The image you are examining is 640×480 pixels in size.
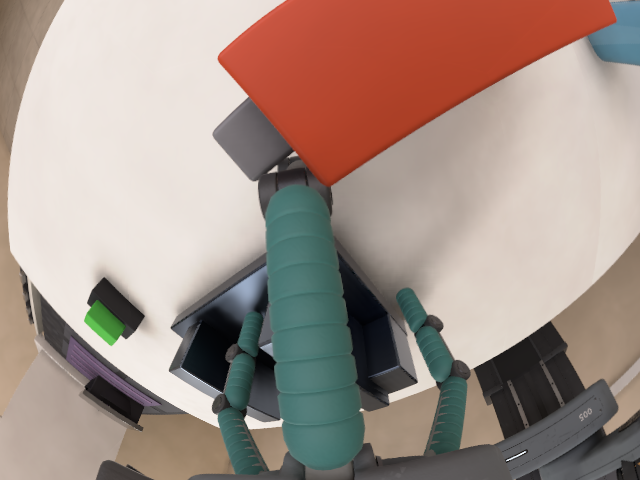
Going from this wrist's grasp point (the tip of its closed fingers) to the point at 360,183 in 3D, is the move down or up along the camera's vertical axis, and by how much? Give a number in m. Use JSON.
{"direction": "up", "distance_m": 0.060}

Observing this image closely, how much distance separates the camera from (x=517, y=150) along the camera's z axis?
5.41 inches

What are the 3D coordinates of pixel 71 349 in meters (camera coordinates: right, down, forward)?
(-0.798, 0.351, 0.446)

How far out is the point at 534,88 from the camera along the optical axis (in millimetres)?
110

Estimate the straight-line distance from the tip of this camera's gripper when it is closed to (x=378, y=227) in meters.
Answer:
0.051

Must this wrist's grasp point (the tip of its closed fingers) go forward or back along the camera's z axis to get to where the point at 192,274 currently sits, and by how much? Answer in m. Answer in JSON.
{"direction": "forward", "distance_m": 0.029}

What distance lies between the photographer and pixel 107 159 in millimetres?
148

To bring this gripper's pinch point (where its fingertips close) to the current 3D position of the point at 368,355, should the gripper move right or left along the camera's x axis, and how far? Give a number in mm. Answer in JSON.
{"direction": "right", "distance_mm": 35}

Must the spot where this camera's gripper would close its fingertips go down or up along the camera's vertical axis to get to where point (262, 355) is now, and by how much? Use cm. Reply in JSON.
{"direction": "down", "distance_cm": 9.5}

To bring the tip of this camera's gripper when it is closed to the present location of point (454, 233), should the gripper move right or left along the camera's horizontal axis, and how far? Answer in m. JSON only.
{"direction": "right", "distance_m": 0.104}

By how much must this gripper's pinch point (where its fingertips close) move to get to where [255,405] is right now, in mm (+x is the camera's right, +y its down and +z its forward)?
(-63, 134, 18)

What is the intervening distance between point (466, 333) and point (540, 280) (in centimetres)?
11.0

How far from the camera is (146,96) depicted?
12.6cm

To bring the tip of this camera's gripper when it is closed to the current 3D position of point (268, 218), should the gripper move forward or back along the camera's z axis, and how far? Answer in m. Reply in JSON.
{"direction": "back", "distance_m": 0.119}

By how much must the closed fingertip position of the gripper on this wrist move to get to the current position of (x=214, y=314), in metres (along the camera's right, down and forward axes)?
(-0.096, 0.044, 0.025)

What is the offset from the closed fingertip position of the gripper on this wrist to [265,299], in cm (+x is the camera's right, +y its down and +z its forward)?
(-4.5, 2.4, 1.2)

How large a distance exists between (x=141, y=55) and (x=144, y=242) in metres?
0.160

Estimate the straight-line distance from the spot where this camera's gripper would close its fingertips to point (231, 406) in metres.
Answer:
0.110

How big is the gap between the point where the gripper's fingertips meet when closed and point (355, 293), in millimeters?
31

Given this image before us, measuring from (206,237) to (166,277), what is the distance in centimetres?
7.5
